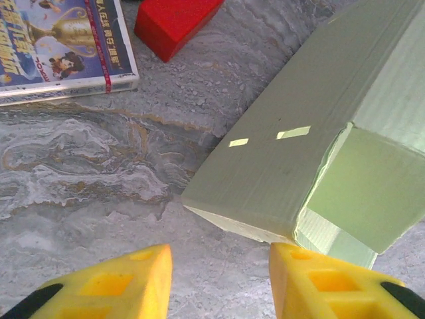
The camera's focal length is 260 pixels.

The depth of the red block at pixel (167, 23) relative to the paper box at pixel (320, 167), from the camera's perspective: farther.
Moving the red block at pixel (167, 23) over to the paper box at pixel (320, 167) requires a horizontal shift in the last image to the right.
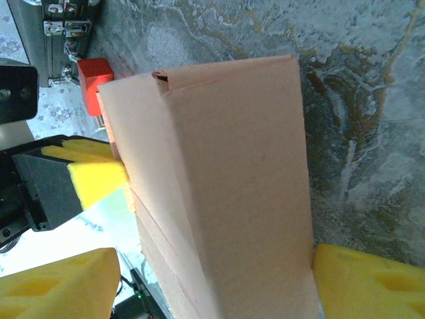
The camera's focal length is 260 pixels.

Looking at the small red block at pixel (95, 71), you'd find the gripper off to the right in this shot.
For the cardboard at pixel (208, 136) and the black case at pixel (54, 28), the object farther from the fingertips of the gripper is the black case.
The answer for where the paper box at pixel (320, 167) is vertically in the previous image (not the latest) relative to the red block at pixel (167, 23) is down.
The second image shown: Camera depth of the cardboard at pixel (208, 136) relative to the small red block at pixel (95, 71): closer.
